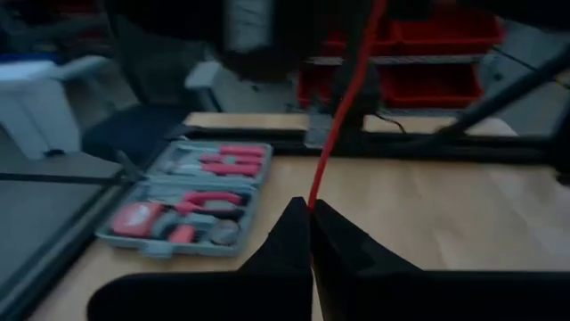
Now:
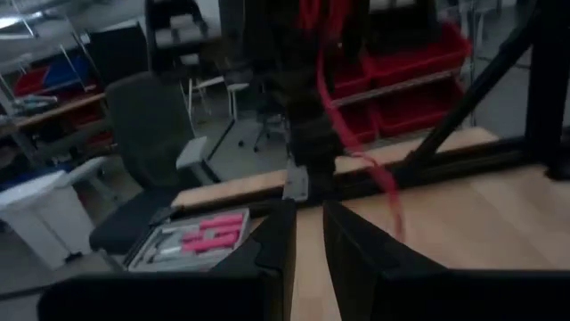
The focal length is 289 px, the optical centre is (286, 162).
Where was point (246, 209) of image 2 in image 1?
[267, 145]
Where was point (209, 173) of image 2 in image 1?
[213, 100]
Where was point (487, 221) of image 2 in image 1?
[496, 206]
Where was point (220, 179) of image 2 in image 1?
[222, 109]
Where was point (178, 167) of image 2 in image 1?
[187, 87]
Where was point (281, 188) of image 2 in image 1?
[302, 132]
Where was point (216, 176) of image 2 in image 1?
[219, 104]
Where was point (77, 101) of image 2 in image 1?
out of view
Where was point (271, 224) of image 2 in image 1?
on the gripper
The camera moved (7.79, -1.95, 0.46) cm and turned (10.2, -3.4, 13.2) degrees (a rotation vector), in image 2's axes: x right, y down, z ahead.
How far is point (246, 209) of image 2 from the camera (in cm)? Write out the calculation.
Match in image 1: (267, 145)
Lens distortion: small
Without the rotation = (267, 145) rotated by (-10.2, 3.4, -13.2) degrees = (287, 199)
Shift in x = 287 - 246 = 41 px
Pixels from centre = 287 - 286 = 1 px
Depth = (focal length * move right - pixels from centre * move ahead) / shift = (289 * 7.79 - 1 * 0.46) / 41 = (2251.31 - 0.46) / 41 = 2250.85 / 41 = 54.9 cm
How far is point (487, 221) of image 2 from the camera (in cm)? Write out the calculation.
Match in image 1: (496, 206)
Lens distortion: small
Without the rotation = (496, 206) rotated by (-10.2, 3.4, -13.2) degrees = (541, 207)
Shift in x = 541 - 487 = 54 px
Pixels from centre = 541 - 286 = 255 px
Depth = (focal length * move right - pixels from centre * move ahead) / shift = (289 * 7.79 - 255 * 0.46) / 54 = (2251.31 - 117.3) / 54 = 2134.01 / 54 = 39.5 cm
